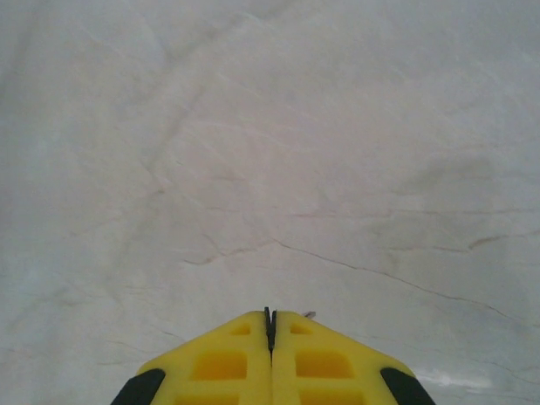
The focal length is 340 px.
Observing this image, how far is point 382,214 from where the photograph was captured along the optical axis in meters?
0.157

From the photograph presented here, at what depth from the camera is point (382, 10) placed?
15.2 cm

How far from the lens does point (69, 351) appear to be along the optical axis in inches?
10.65

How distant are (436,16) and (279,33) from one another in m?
0.073

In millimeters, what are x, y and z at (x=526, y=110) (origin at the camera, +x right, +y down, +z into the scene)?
(98, -35, 131)

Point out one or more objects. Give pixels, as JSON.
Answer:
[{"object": "slim dark key", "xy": [270, 315]}]

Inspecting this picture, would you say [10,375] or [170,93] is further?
[10,375]

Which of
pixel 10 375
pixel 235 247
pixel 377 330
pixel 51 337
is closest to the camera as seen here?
pixel 377 330

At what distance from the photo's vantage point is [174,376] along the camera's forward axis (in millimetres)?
62

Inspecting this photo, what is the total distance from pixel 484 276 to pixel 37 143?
1.038 ft

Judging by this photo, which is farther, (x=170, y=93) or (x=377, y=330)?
(x=170, y=93)

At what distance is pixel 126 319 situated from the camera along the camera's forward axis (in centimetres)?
23.8

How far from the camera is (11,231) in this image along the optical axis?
29.8cm

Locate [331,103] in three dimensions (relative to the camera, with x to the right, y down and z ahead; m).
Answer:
(0.030, -0.048, 0.165)

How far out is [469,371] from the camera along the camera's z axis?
0.145 m

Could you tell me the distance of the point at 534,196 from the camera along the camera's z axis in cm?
13.2

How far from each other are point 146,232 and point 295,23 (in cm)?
15.4
